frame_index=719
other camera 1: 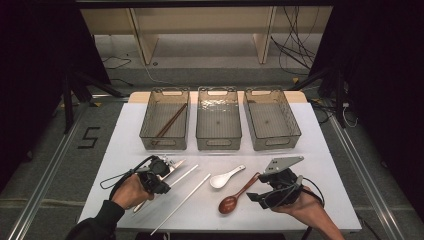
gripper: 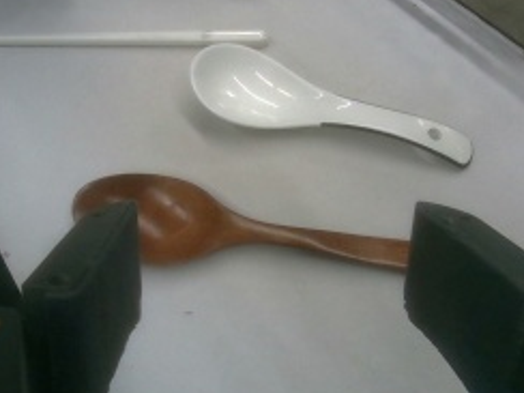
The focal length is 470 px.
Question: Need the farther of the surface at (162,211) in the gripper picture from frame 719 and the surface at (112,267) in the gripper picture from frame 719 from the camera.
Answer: the surface at (162,211) in the gripper picture from frame 719

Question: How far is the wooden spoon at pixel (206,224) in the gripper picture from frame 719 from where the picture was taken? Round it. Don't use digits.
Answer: eight inches

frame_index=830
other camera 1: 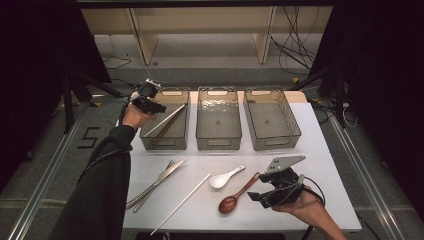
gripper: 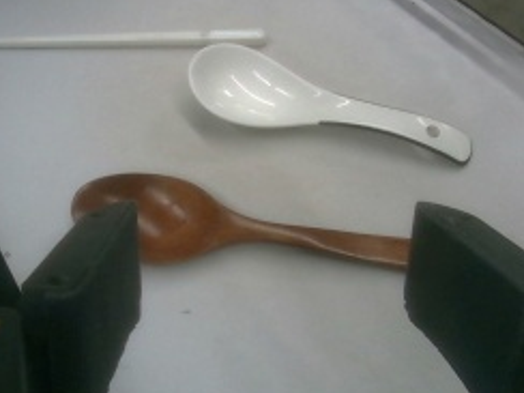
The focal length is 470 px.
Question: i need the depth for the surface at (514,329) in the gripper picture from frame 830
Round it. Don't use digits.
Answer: three inches

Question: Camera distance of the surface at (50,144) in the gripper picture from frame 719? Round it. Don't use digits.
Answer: nine inches

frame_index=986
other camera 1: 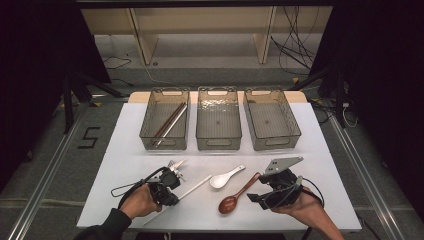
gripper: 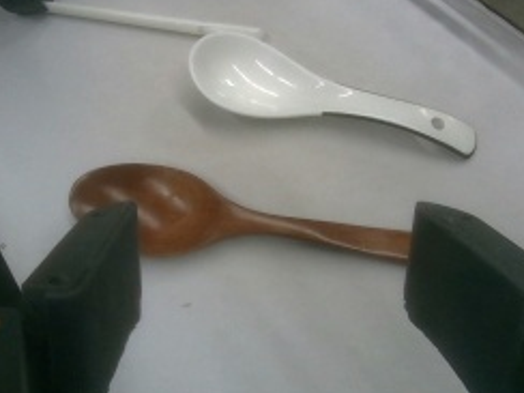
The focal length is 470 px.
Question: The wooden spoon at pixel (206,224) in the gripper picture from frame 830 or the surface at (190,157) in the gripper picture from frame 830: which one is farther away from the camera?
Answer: the surface at (190,157) in the gripper picture from frame 830

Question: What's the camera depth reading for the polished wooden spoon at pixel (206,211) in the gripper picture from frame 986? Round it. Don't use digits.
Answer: eight inches

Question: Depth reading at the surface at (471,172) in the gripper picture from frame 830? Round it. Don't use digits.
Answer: eight inches

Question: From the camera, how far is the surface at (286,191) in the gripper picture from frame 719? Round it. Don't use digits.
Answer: nine inches

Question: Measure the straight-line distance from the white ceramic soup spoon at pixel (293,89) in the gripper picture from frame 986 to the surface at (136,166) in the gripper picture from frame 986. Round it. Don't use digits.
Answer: three inches

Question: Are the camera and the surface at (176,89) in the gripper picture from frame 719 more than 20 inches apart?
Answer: no

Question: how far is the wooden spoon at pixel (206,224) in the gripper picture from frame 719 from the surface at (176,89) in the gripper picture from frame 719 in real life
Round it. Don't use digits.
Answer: three inches

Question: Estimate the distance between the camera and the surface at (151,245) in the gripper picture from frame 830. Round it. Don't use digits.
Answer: eight inches

